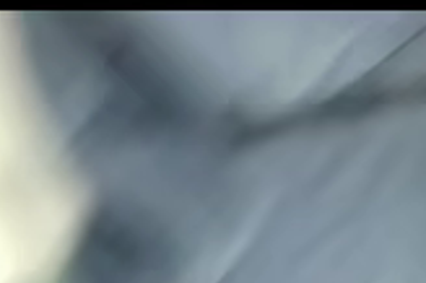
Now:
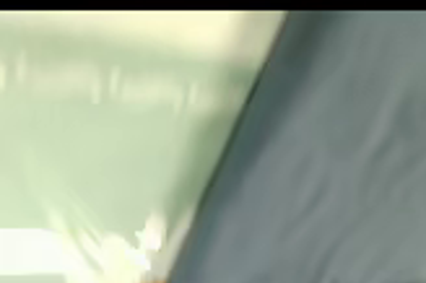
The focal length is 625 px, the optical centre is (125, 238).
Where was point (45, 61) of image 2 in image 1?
out of view
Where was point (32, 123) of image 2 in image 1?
out of view
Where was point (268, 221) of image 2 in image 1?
out of view
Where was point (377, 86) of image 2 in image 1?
[162, 221]
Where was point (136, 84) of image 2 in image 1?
out of view
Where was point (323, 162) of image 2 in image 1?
out of view
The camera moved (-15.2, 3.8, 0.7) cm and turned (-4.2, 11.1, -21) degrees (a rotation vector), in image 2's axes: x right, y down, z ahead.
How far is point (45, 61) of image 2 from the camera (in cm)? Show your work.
Same point in image 1: out of view, so can't triangulate
Depth ≈ 20.2 cm
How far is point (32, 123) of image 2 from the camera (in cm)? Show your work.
Same point in image 1: out of view, so can't triangulate
Depth ≈ 21.2 cm
